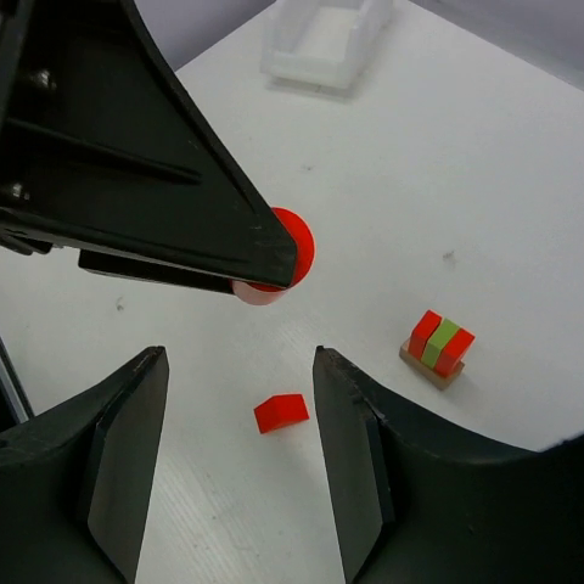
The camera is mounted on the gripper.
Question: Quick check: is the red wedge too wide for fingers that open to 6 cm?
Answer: No

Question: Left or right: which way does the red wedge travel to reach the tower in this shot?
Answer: right

